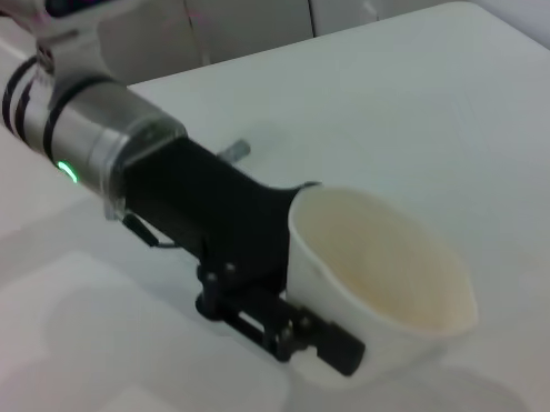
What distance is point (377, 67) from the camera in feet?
2.362

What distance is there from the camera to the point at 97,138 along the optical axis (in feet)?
1.145

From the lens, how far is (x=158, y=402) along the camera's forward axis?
40.6 centimetres

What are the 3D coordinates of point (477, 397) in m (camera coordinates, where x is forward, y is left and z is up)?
(0.373, -0.113, -0.107)

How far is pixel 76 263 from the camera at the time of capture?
1.724ft

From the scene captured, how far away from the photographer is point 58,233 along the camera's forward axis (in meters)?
0.560

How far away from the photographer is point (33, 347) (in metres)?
0.460

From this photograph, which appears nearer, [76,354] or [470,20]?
[76,354]

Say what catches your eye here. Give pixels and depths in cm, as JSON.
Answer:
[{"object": "cup", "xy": [382, 279], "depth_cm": 32.4}]

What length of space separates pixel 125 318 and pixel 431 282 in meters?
0.236

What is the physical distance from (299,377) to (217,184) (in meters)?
0.137

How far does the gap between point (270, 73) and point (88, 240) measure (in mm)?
300

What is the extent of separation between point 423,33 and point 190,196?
52.1cm

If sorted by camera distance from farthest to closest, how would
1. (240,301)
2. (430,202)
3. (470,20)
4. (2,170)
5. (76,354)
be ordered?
(470,20)
(2,170)
(430,202)
(76,354)
(240,301)

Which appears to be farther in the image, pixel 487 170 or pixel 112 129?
pixel 487 170

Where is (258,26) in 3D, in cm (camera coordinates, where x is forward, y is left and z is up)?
(165.9, 4.0, 44.0)

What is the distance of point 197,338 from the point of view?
443mm

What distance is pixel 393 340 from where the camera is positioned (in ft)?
0.949
